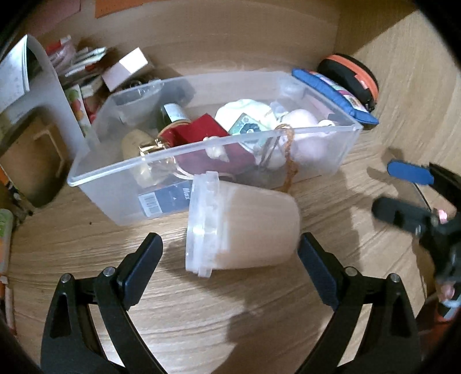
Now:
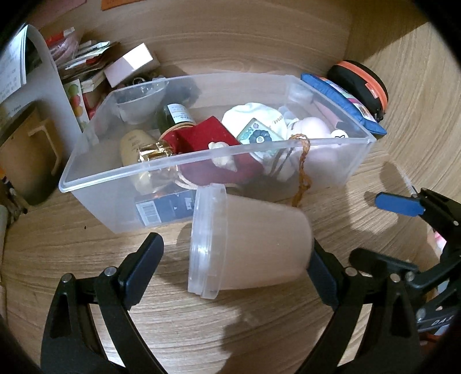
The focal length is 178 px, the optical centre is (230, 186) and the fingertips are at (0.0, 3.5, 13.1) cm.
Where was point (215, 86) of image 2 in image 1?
[208, 86]
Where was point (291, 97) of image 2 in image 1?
[283, 92]
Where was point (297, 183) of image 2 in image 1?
[286, 170]
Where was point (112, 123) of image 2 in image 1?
[112, 125]
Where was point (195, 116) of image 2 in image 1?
[190, 115]
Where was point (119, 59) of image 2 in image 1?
[116, 64]
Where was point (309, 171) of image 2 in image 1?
[298, 159]
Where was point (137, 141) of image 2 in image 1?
[137, 140]
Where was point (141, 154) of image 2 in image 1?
[142, 151]
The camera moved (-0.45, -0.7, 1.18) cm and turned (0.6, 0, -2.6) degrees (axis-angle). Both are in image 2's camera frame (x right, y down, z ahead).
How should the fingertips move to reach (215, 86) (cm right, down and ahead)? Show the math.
Match in image 1: (208, 86)
Lens distortion: too large to triangulate
Depth by eye ≈ 20.4 cm
Right of the camera ≈ -2.0 cm
Down from the camera ≈ -12.9 cm
From the fingertips = (right, down, depth) − fingertips = (-2.0, -12.9, 20.4) − (0.0, 3.5, 13.1) = (-2.0, -16.4, 7.3) cm
Between the fingers? no
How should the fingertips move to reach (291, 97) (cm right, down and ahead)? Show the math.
Match in image 1: (283, 92)
Lens distortion: too large to triangulate
Depth by eye ≈ 23.1 cm
Right of the camera ≈ 9.2 cm
Down from the camera ≈ -13.4 cm
From the fingertips = (right, down, depth) − fingertips = (9.2, -13.4, 23.1) − (0.0, 3.5, 13.1) = (9.2, -16.9, 10.0) cm
Between the fingers? no
